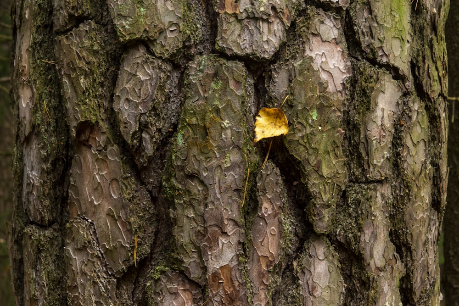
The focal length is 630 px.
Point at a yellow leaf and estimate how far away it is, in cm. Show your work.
Position in the image: (270, 123)
Edge pixels: (255, 132), (285, 115)
Size in the image = sqrt((285 - 255)^2 + (132 - 115)^2) = 34 px
Real size: about 4.0 cm
Distance from the camera = focal length * real size / size in the image = 630 * 4.0 / 34 = 74.1 cm
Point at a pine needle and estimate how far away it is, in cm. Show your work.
Position in the image: (245, 187)
Edge pixels: (241, 208), (249, 168)
Size in the image = sqrt((249 - 241)^2 + (208 - 168)^2) = 41 px
Real size: about 4.7 cm
Distance from the camera = focal length * real size / size in the image = 630 * 4.7 / 41 = 72.2 cm
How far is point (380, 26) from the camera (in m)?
0.765
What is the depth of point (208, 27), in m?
0.739
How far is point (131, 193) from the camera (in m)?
0.744
